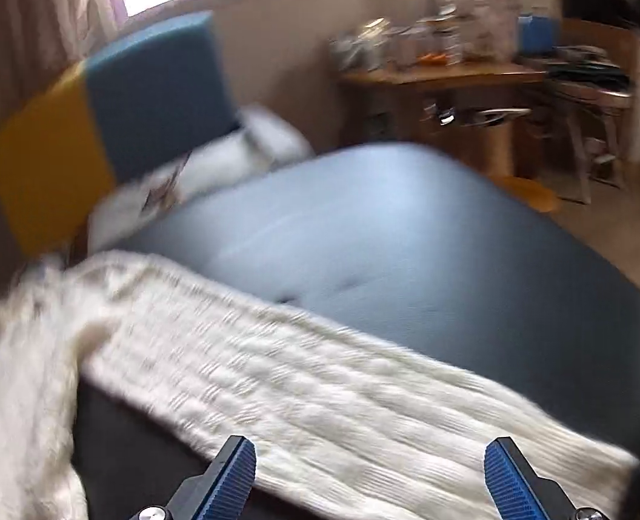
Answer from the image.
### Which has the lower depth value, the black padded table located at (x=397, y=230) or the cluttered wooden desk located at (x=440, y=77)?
the black padded table

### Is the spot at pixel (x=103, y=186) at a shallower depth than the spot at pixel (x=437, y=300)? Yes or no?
no

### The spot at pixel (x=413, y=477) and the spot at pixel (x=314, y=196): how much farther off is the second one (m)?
about 0.297 m

